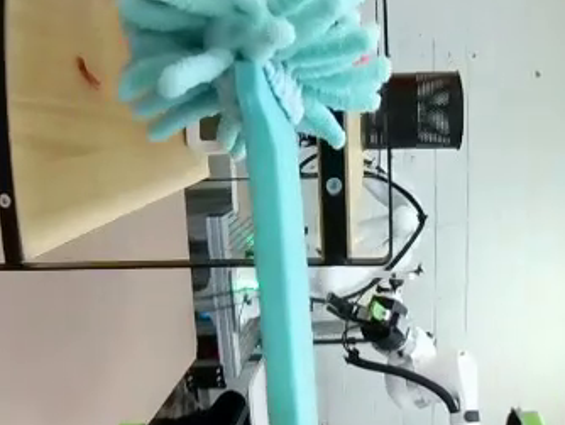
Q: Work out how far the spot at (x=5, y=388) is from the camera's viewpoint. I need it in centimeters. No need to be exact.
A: 54 cm
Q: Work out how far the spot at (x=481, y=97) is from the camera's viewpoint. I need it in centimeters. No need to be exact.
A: 367 cm
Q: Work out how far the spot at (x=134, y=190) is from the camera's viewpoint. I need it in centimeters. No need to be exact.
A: 49 cm
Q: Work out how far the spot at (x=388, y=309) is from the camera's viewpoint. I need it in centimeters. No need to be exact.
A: 109 cm
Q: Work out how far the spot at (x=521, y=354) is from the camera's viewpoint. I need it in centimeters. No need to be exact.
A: 389 cm
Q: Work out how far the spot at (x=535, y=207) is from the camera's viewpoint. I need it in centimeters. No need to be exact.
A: 370 cm
